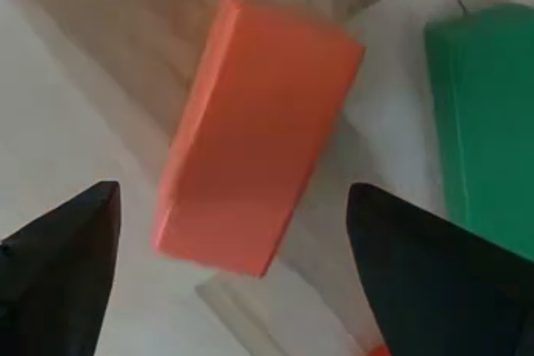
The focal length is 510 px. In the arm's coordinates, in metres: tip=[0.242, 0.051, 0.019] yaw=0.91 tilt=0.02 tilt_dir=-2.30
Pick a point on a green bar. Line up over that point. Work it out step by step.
Green bar: at (498, 131)
Spot straight below the gripper: (241, 189)
Error right in the image ≈ 0.067 m
Error up in the image ≈ 0.009 m
Image right, in the arm's axes = (cos(yaw), sin(yaw)) = (cos(0.91), sin(0.91)) = (0.614, 0.790)
Image up, in the arm's axes = (-sin(yaw), cos(yaw)) = (-0.790, 0.614)
Move = error right × image right + error up × image up = 0.067 × (0.614, 0.790) + 0.009 × (-0.790, 0.614) = (0.034, 0.058) m
Target = tip + move = (0.242, 0.051) + (0.034, 0.058) = (0.276, 0.109) m
Length of the move = √(0.034² + 0.058²) = 0.067 m
Lined up before the move (within 0.02 m)? 0.067 ≥ 0.02, so no
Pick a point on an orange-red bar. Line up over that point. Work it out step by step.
Orange-red bar: at (258, 131)
Spot straight below the gripper: (241, 189)
Error right in the image ≈ 0.003 m
Error up in the image ≈ 0.015 m
Image right, in the arm's axes = (cos(yaw), sin(yaw)) = (cos(0.91), sin(0.91)) = (0.614, 0.790)
Image up, in the arm's axes = (-sin(yaw), cos(yaw)) = (-0.790, 0.614)
Move = error right × image right + error up × image up = 0.003 × (0.614, 0.790) + 0.015 × (-0.790, 0.614) = (-0.010, 0.012) m
Target = tip + move = (0.242, 0.051) + (-0.010, 0.012) = (0.232, 0.063) m
Length of the move = √((-0.010)² + 0.012²) = 0.016 m
Lined up before the move (within 0.02 m)? 0.016 < 0.02, so yes
